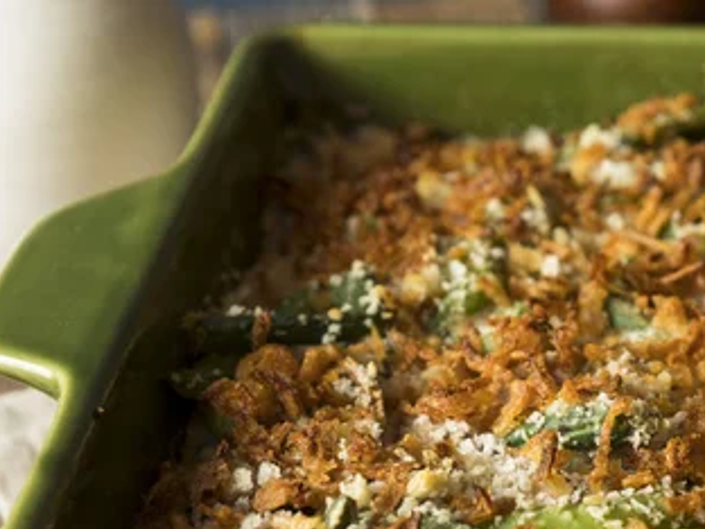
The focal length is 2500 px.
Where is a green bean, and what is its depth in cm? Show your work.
Pixel: (299, 317)
Edge pixels: (195, 340), (378, 299)
Size in pixels = √((378 - 195)² + (340 - 299)²) = 188 px
Actual size ≈ 3.9 cm
Depth = focal length × actual size / size in pixels = 2500 × 3.9 / 188 = 51.9 cm
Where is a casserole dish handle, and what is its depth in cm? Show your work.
Pixel: (71, 288)
Edge pixels: (5, 374), (166, 175)
Size in pixels = √((166 - 5)² + (374 - 175)²) = 256 px
Actual size ≈ 4.9 cm
Depth = focal length × actual size / size in pixels = 2500 × 4.9 / 256 = 47.9 cm
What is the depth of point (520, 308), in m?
0.518
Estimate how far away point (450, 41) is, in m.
0.569
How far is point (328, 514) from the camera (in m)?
0.463
